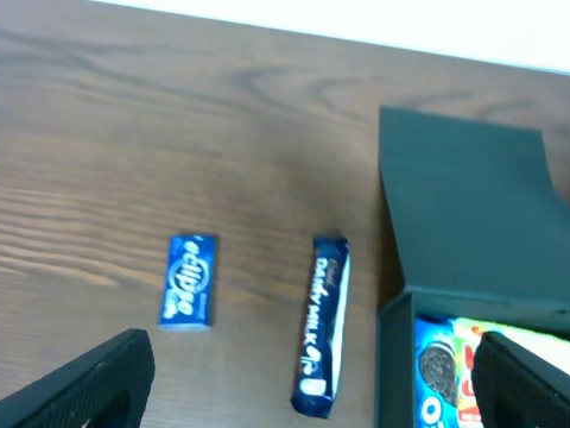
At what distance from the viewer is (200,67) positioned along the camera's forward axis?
455mm

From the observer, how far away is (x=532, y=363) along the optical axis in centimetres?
7.1

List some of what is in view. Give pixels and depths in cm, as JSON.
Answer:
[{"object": "small blue Eclipse packet", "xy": [187, 279], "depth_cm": 32.4}, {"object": "blue Dairy Milk bar", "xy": [325, 323], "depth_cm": 31.3}]

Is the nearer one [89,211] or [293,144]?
[89,211]

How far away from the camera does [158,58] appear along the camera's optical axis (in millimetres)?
456

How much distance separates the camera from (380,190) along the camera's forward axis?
398mm

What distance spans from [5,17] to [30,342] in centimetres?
38.4

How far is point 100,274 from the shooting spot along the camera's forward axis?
0.346 metres

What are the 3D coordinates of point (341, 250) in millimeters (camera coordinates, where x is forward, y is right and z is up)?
(340, 50, -32)

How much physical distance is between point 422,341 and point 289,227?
15.7cm

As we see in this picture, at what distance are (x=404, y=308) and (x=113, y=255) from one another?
0.834 ft

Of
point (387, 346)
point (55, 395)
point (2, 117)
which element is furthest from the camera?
point (2, 117)

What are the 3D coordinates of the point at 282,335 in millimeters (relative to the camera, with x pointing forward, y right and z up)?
(332, -2, -104)

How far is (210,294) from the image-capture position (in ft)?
1.124

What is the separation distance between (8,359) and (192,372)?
142mm

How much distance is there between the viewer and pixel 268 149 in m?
0.412

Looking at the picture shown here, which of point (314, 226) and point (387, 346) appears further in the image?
point (314, 226)

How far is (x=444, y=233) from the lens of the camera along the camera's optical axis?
12.82 inches
